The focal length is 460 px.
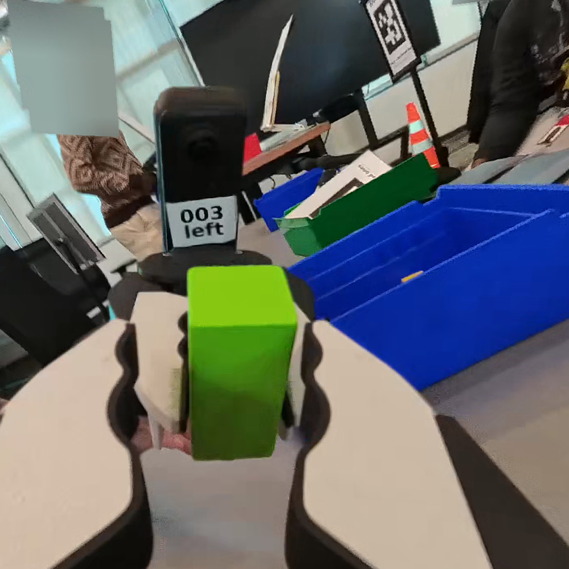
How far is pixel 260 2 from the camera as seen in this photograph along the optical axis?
3.678 meters

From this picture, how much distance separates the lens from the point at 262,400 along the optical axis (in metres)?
0.138

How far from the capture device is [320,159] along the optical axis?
129.4cm

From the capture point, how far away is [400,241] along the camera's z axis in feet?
1.918

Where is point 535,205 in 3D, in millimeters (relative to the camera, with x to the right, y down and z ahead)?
(215, -60, 460)

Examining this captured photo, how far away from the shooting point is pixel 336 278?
0.575 m

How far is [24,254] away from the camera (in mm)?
2406

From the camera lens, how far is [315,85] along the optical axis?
3843 millimetres

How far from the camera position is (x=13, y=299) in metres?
1.251

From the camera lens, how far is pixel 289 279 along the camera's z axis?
24.0 cm
